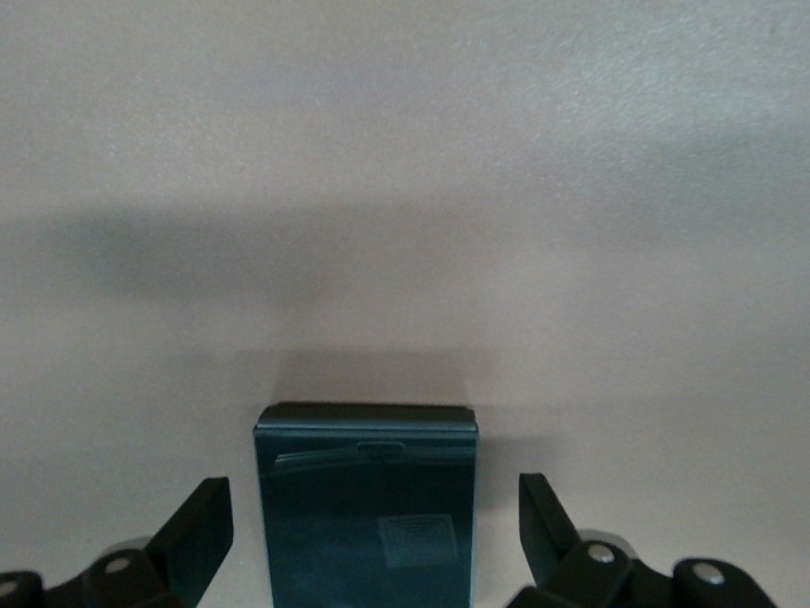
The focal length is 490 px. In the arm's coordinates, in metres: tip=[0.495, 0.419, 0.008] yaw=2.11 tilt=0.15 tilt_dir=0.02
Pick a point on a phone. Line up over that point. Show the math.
Phone: pixel (367, 500)
Spot straight below the gripper: (375, 484)
Gap right in the image ≈ -0.002 m
Gap up in the image ≈ -0.002 m
Image right, in the arm's axes = (cos(yaw), sin(yaw)) = (cos(2.11), sin(2.11)) = (-0.513, 0.858)
Image up, in the arm's axes = (-sin(yaw), cos(yaw)) = (-0.858, -0.513)
Move = gap right × image right + gap up × image up = -0.002 × (-0.513, 0.858) + (-0.002) × (-0.858, -0.513) = (0.003, -0.001) m
New position = tip + move = (0.495, 0.419) + (0.003, -0.001) = (0.498, 0.418) m
Distance to move = √(0.003² + (-0.001)²) = 0.003 m
Lined up already (within 0.02 m)? 0.003 < 0.02, so yes
